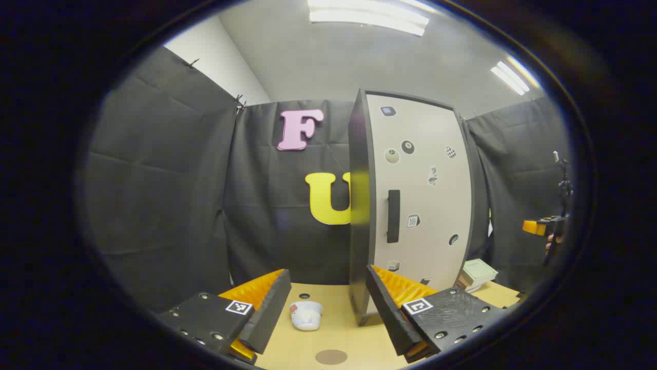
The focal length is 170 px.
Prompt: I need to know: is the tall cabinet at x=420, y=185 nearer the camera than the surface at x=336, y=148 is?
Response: Yes.

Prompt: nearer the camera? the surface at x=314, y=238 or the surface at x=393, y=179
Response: surface at x=393, y=179

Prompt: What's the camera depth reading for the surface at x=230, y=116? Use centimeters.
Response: 89.8

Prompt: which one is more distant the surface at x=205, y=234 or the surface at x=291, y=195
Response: surface at x=291, y=195

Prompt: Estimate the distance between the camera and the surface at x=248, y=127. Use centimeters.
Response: 92.6

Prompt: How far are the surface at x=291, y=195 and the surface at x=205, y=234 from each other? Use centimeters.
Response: 52.6

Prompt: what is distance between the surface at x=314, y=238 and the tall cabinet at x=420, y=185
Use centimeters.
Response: 62.5

